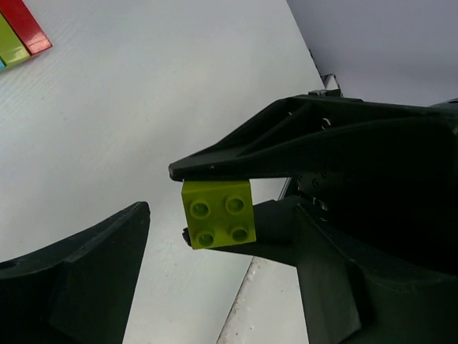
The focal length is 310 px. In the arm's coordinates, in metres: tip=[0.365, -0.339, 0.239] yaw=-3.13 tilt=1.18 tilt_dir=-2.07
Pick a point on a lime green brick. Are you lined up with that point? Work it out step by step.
Lime green brick: pixel (219, 207)
Where the gripper would land, going straight down: (218, 209)
Error right in the image ≈ -0.008 m
Error up in the image ≈ 0.002 m
Image right, in the arm's axes = (cos(yaw), sin(yaw)) = (cos(-3.13), sin(-3.13)) = (-1.000, -0.012)
Image up, in the arm's axes = (-sin(yaw), cos(yaw)) = (0.012, -1.000)
Move = error right · image right + error up · image up = -0.008 · (-1.000, -0.012) + 0.002 · (0.012, -1.000) = (0.008, -0.002) m
Target = tip + move = (0.365, -0.339) + (0.008, -0.002) = (0.373, -0.341) m
Length of the move = √(0.008² + (-0.002)²) = 0.008 m
Lined up (within 0.02 m)? 0.008 < 0.02, so yes
